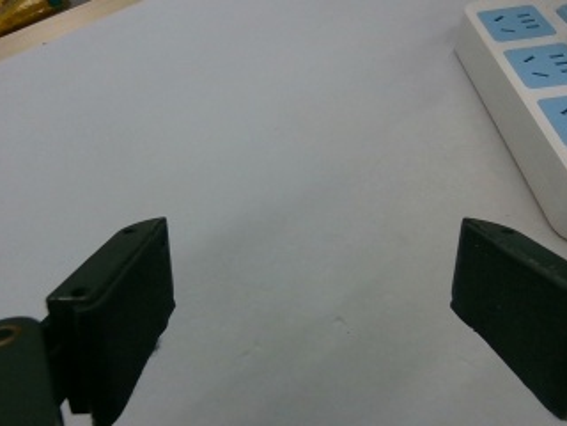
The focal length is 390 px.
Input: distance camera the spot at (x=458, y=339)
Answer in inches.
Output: 6 inches.
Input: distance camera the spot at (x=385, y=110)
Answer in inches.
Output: 9 inches.
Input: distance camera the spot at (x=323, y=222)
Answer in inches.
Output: 8 inches.
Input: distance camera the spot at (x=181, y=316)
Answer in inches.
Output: 7 inches.
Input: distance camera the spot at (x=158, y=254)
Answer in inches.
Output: 4 inches.
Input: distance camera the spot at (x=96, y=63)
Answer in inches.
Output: 12 inches.
